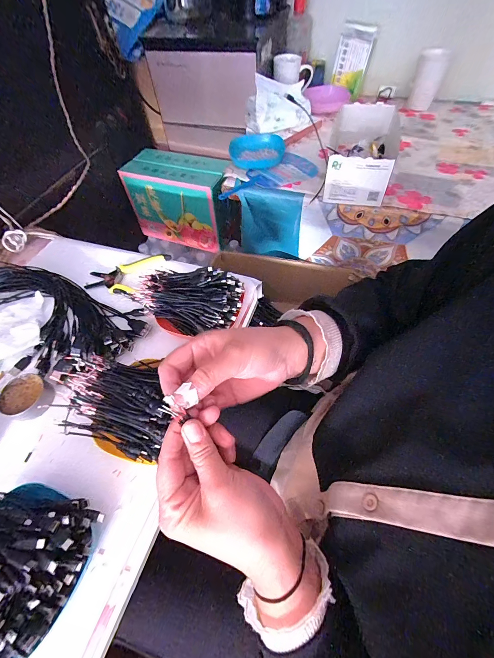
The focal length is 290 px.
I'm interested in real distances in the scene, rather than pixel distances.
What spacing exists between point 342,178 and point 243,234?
0.30 meters

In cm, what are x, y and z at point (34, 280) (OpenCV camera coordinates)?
(-41.2, -9.4, 55.3)

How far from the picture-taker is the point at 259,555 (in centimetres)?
19.4

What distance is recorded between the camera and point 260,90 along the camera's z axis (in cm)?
71.7

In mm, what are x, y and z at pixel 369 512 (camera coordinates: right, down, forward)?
(90, 135, 211)

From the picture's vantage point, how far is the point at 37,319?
50.3cm

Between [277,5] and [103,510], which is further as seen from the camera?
[277,5]

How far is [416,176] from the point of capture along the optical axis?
2.162ft

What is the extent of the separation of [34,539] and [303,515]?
26.9cm

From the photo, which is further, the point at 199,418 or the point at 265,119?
the point at 265,119

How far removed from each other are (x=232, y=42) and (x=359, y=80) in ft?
1.27

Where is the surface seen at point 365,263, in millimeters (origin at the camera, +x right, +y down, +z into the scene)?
(303, -168, 743)

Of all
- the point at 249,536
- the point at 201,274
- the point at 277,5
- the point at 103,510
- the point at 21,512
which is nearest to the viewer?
the point at 249,536

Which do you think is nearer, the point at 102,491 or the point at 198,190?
the point at 102,491

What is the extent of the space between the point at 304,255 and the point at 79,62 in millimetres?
759

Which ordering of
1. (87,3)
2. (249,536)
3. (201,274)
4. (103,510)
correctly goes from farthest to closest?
(87,3), (201,274), (103,510), (249,536)

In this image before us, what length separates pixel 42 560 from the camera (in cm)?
26.6

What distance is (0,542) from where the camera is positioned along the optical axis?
0.894ft

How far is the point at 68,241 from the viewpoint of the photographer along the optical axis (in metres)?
0.65

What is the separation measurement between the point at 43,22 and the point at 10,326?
63.4 centimetres

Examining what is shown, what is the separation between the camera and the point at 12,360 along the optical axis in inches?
18.11

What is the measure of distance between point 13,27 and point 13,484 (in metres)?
0.87

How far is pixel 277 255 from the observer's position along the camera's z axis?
84.0 centimetres
